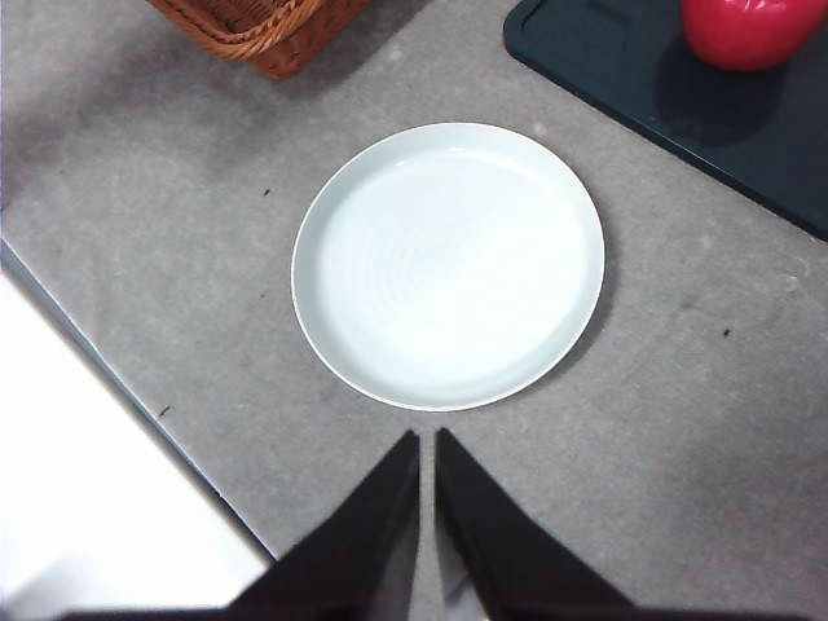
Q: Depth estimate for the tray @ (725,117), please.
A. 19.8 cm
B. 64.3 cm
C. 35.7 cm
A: C.
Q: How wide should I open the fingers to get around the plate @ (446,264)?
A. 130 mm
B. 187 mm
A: B.
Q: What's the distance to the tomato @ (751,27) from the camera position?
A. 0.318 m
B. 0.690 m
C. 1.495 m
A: A.
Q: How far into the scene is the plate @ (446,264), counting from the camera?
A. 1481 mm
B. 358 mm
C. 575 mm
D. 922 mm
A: B.
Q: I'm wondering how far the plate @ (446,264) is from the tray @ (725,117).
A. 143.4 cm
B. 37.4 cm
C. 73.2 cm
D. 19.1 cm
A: D.
